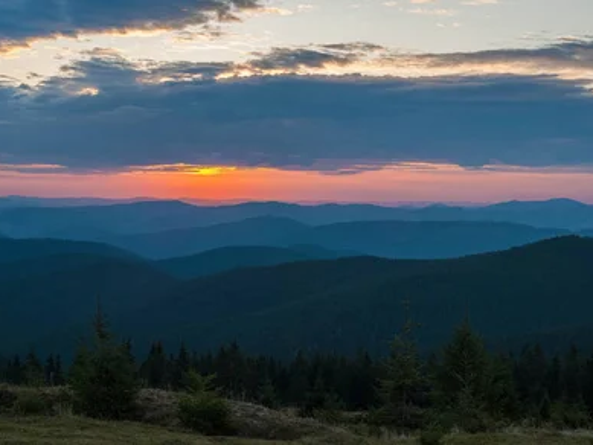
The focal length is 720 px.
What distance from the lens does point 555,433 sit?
22169mm

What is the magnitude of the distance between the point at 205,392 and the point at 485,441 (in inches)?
318

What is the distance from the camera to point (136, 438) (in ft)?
59.2

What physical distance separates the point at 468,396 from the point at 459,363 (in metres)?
9.25

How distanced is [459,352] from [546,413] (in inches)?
1089

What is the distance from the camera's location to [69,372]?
29772 mm

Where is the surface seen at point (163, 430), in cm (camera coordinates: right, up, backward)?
(-376, -591, -2020)

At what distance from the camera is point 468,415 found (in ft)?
80.9

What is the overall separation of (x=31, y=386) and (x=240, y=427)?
9832 millimetres

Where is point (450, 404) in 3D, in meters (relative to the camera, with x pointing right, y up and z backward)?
(6.52, -7.73, -30.65)

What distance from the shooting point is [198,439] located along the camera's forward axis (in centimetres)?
1854

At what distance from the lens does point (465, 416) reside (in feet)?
79.9

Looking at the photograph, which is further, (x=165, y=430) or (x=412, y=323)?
(x=412, y=323)

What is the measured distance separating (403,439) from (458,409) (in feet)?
18.0

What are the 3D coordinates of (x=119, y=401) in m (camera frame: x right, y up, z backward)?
(-5.66, -5.74, -22.74)

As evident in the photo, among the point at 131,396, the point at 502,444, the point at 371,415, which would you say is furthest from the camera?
the point at 371,415

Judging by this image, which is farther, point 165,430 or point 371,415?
point 371,415

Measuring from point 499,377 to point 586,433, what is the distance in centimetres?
2621

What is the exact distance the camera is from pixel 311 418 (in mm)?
25161

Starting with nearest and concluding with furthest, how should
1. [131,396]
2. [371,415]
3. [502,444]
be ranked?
[502,444] < [131,396] < [371,415]

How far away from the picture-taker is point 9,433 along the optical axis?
17.3m

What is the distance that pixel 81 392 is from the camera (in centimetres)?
2251

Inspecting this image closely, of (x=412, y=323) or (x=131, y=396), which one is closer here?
(x=131, y=396)
